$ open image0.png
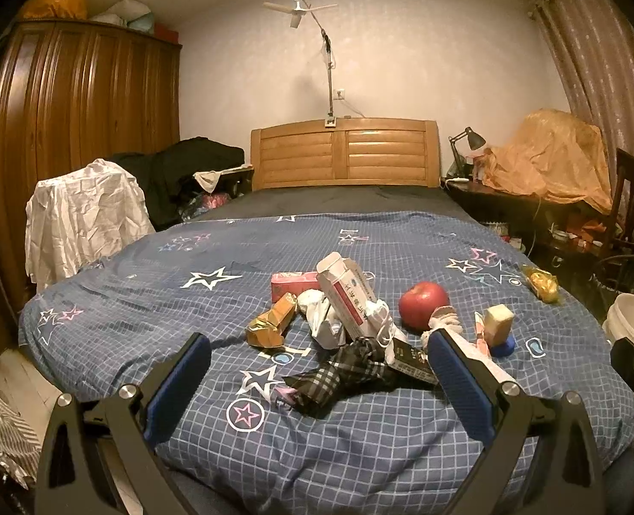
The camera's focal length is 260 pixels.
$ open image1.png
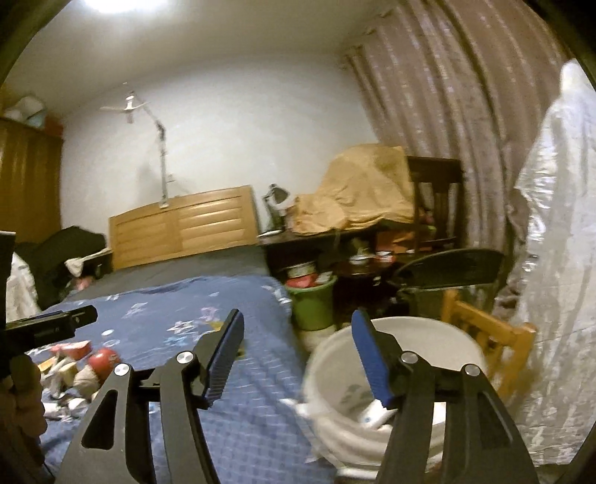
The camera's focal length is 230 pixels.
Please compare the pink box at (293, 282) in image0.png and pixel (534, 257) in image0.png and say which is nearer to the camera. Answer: pink box at (293, 282) in image0.png
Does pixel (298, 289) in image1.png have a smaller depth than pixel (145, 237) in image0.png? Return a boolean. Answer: False
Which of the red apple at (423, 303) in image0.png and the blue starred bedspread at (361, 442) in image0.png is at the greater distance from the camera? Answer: red apple
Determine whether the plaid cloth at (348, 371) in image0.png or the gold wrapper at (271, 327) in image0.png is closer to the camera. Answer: plaid cloth
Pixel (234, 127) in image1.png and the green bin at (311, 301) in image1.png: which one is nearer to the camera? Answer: green bin at (311, 301) in image1.png
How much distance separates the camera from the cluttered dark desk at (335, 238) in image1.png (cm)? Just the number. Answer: 138.0
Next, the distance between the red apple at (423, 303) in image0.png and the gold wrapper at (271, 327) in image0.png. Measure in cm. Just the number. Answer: 21.3
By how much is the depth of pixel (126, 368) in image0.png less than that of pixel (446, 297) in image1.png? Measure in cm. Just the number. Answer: 16.0
